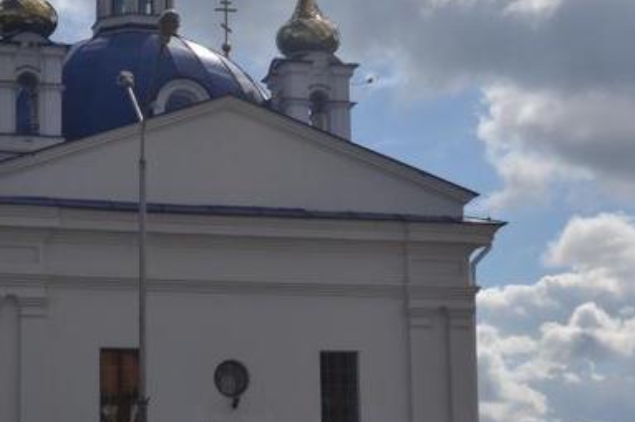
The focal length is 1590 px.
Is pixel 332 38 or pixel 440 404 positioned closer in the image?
pixel 440 404

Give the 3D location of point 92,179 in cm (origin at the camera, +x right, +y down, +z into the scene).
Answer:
(-481, -67, 3369)

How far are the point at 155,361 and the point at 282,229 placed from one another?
4.00m

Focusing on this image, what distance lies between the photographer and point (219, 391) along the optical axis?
3378cm

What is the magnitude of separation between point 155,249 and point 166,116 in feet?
9.74

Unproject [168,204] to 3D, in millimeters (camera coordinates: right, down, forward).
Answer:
(-3231, -144, 34297)

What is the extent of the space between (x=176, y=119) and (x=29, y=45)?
7.09 meters

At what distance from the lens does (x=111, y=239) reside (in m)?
33.3

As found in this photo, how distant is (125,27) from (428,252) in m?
12.6

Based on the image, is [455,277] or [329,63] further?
[329,63]

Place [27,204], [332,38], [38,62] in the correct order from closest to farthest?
[27,204]
[38,62]
[332,38]

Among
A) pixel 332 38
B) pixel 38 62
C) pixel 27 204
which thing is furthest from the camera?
pixel 332 38

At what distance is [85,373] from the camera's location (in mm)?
32829

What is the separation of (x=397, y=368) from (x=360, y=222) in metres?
3.32

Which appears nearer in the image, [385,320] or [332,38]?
[385,320]

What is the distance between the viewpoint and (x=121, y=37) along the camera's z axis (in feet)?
141

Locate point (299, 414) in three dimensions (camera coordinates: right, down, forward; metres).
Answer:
(-0.40, 4.40, 34.30)

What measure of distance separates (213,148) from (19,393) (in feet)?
22.8

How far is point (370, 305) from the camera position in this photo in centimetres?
3525

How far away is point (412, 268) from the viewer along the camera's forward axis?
35.6 meters

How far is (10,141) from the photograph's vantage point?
38.6 meters

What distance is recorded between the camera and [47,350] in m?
32.5

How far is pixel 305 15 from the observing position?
1953 inches
